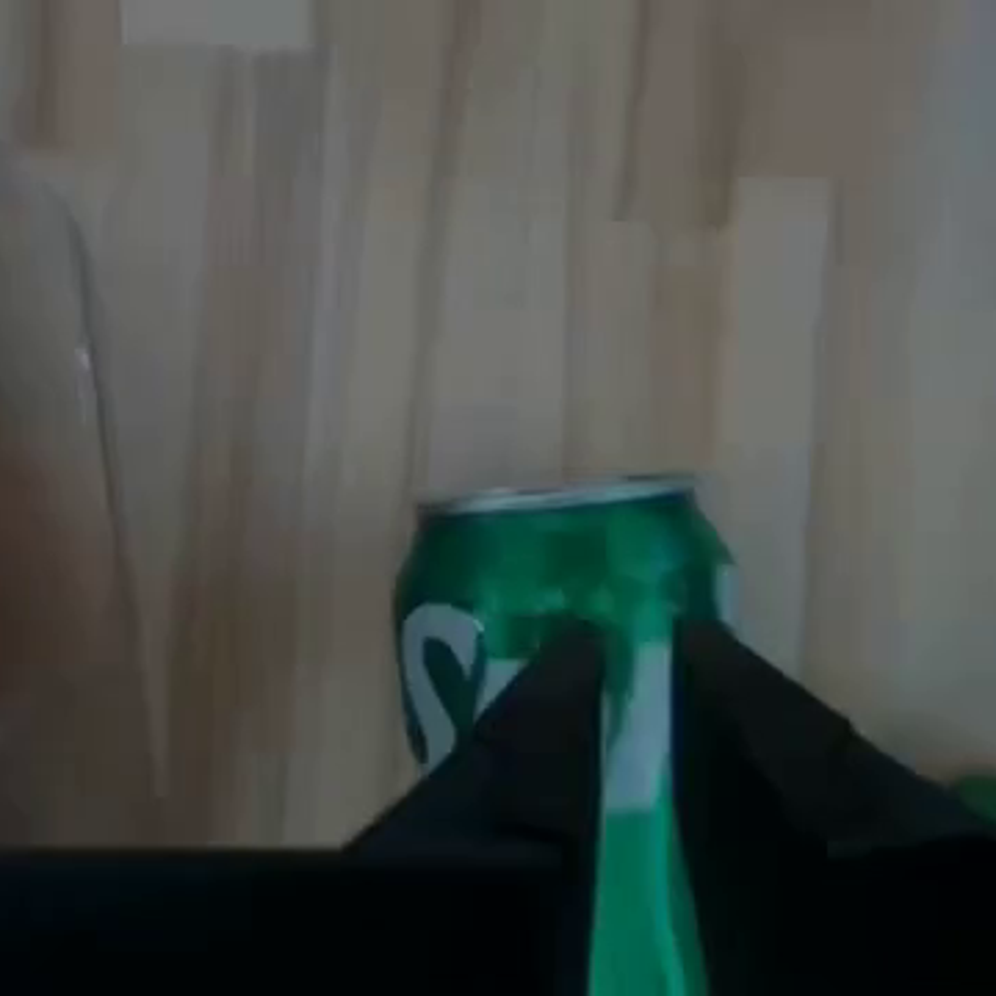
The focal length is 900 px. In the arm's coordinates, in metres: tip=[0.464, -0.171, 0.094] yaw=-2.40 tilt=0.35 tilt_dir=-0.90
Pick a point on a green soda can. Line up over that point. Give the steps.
Green soda can: at (601, 554)
Spot straight below the gripper: (563, 578)
Gap right in the picture: about 0.002 m
Gap up in the picture: about 0.010 m
Picture right, in the arm's axes = (cos(yaw), sin(yaw)) = (cos(-2.40), sin(-2.40)) = (-0.737, -0.675)
Picture up, in the arm's axes = (-sin(yaw), cos(yaw)) = (0.675, -0.737)
Move = gap right * picture right + gap up * picture up = 0.002 * (-0.737, -0.675) + 0.010 * (0.675, -0.737) = (0.005, -0.009) m
Target = tip + move = (0.464, -0.171) + (0.005, -0.009) = (0.469, -0.180) m
Length of the move = sqrt(0.005^2 + (-0.009)^2) = 0.010 m
Lined up before the move (within 0.02 m)? 0.010 < 0.02, so yes
